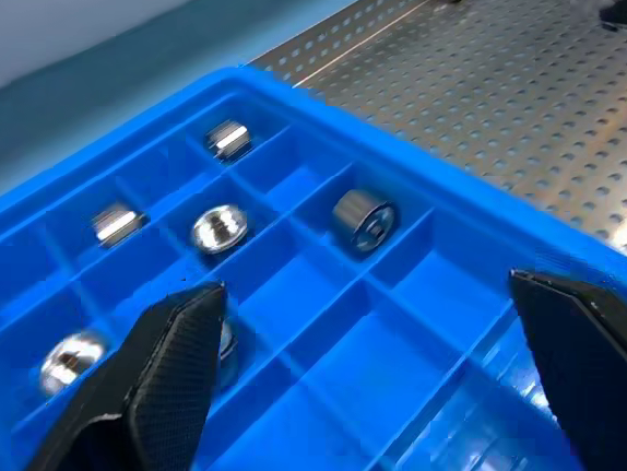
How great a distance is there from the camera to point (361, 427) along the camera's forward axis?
193 millimetres

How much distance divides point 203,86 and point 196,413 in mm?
253

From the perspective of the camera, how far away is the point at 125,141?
269 millimetres

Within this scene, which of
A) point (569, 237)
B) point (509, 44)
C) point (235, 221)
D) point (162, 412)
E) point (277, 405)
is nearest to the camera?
point (162, 412)

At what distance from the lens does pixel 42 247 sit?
10.28 inches

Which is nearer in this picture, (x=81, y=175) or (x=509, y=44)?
(x=81, y=175)

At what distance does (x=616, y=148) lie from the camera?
0.978 ft

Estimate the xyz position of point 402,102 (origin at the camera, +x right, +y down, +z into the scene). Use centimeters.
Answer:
(7.7, -11.5, 36.8)

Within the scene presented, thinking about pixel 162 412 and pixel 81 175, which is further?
pixel 81 175

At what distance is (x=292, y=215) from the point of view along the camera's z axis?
23.6 cm

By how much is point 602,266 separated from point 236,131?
0.223 m

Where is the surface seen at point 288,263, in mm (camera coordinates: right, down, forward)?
(-14, 17, 253)

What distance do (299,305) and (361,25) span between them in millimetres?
351

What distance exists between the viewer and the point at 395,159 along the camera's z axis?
0.216 metres

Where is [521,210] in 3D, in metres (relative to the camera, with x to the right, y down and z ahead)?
(0.088, -0.011, 0.179)

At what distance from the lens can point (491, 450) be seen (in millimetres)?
176

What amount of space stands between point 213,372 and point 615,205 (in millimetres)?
279

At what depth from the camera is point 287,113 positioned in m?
0.272

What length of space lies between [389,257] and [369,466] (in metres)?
0.093

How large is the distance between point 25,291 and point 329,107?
0.215 m

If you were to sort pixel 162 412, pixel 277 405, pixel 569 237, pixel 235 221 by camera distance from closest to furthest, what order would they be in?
1. pixel 162 412
2. pixel 569 237
3. pixel 277 405
4. pixel 235 221

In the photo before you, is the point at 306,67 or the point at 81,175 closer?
the point at 81,175

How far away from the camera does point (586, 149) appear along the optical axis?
30.1cm
